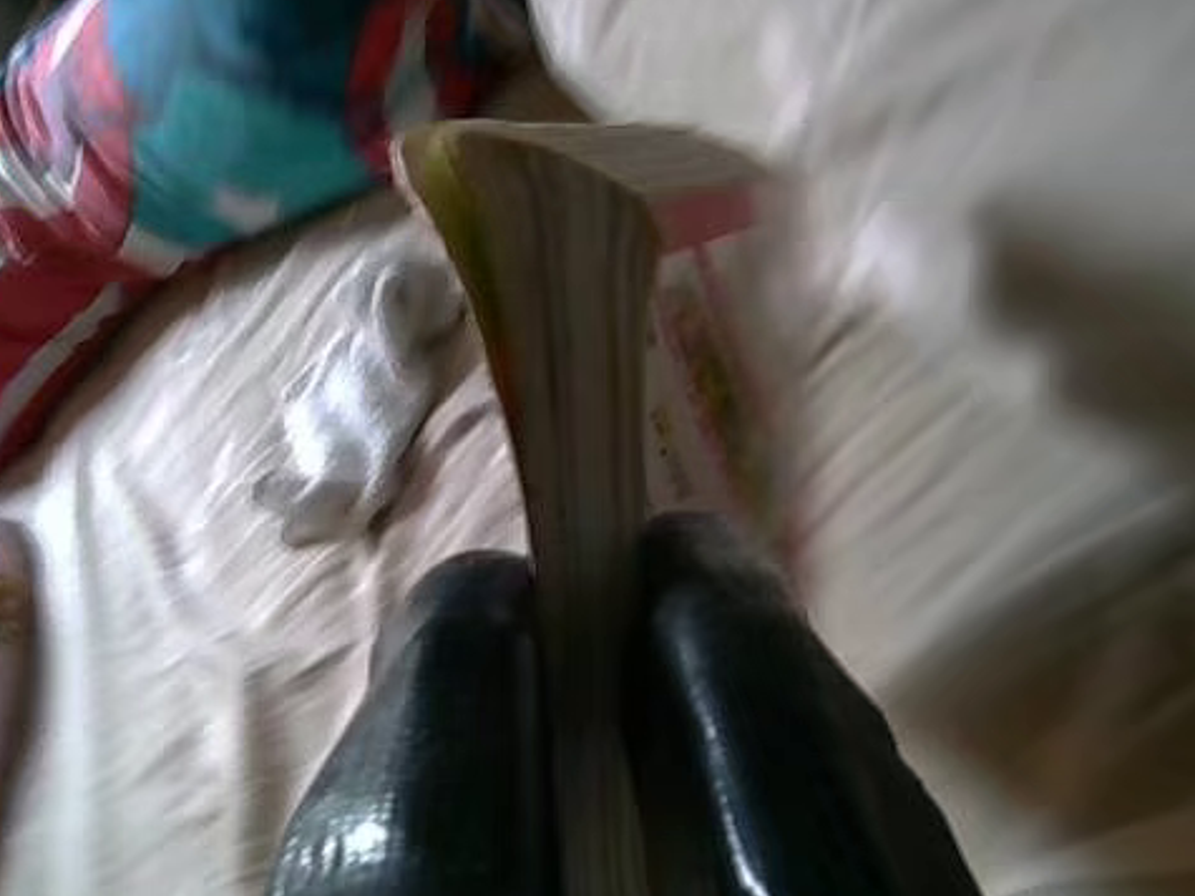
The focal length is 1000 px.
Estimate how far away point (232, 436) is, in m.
0.706
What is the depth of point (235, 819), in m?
0.490
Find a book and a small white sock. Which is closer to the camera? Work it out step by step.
Book: pixel (597, 240), depth ≈ 9.4 cm
Small white sock: pixel (355, 408), depth ≈ 56.1 cm
Comparison: 9.4 < 56.1
Closer: book
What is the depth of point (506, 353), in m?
0.090
